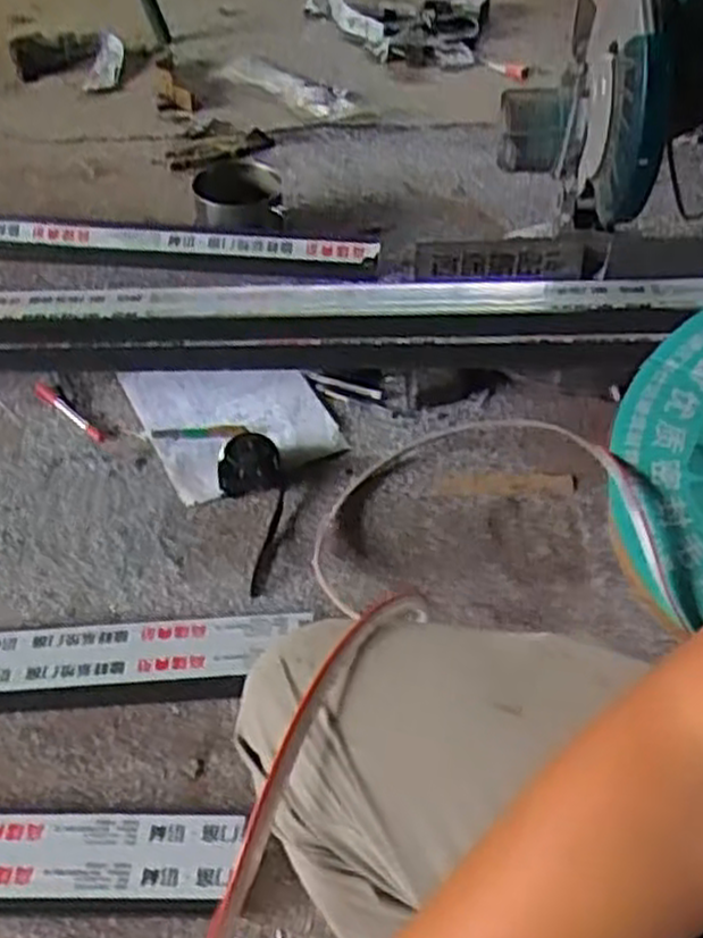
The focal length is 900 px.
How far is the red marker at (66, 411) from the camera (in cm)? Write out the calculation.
Edge pixels: (35, 383), (105, 439)
True span across the line of sight ~ 11.0 cm
Span in pixels = sqrt((105 - 35)**2 + (439 - 383)**2) = 90 px
Depth = focal length * true span / span in pixels = 900 * 11.0 / 90 = 110.0 cm
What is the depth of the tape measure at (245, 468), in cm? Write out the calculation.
Edge pixels: (245, 431), (245, 495)
True span across the line of sight ~ 7.3 cm
Span in pixels = 495 - 431 = 64 px
Depth = focal length * true span / span in pixels = 900 * 7.3 / 64 = 102.7 cm
